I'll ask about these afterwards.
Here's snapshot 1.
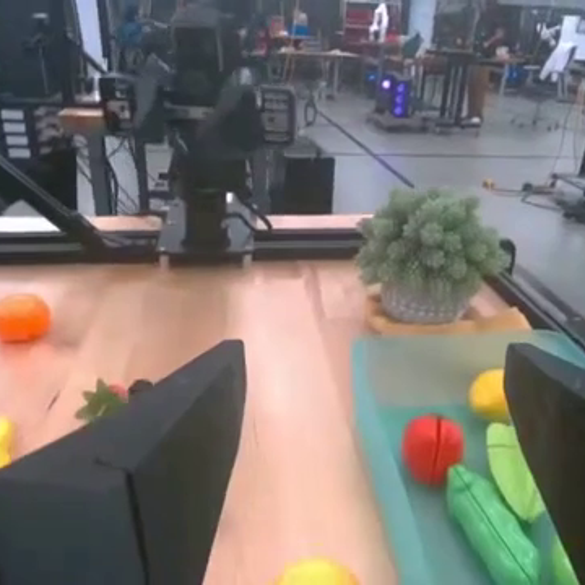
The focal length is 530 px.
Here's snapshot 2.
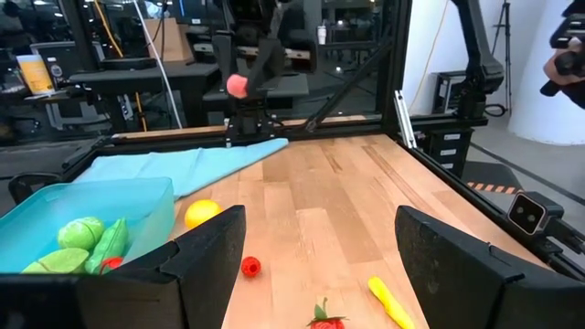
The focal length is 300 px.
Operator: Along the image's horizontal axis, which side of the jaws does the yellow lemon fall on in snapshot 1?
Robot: Right
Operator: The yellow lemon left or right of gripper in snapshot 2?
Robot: Left
